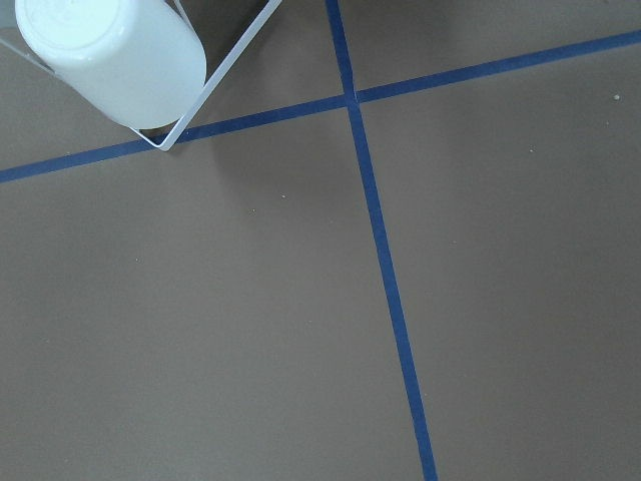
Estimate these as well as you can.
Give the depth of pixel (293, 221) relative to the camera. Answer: I'd say 366 mm.
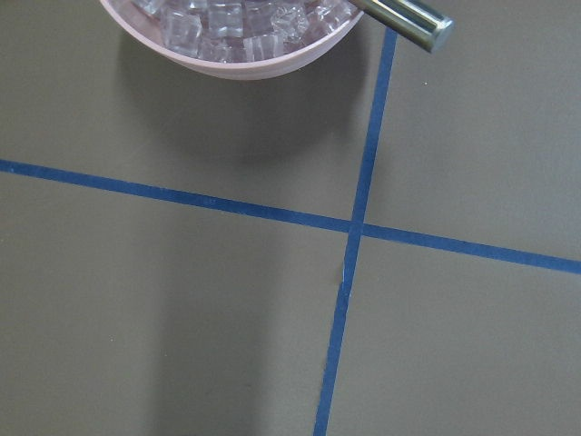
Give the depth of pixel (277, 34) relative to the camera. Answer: I'd say 289 mm.
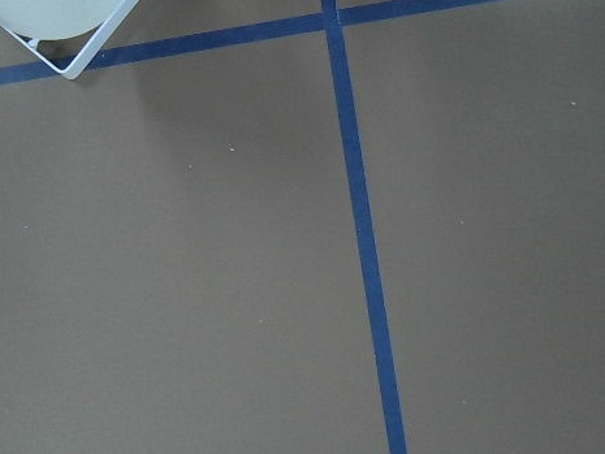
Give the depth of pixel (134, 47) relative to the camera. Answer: I'd say 346 mm.
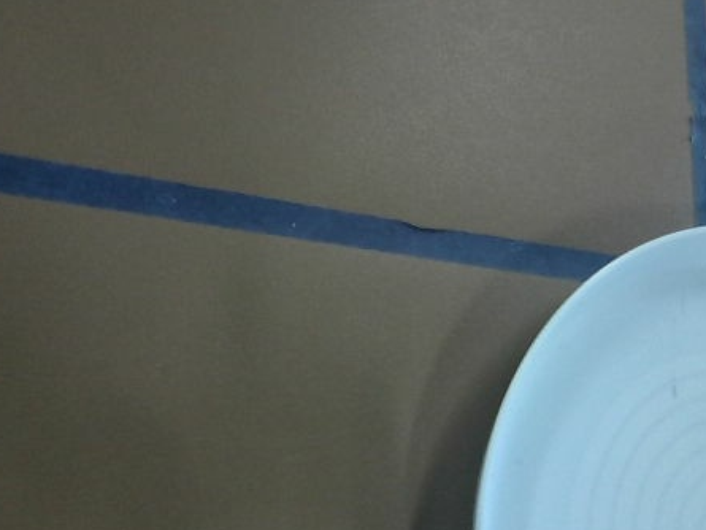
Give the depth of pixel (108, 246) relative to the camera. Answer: I'd say 207 mm.
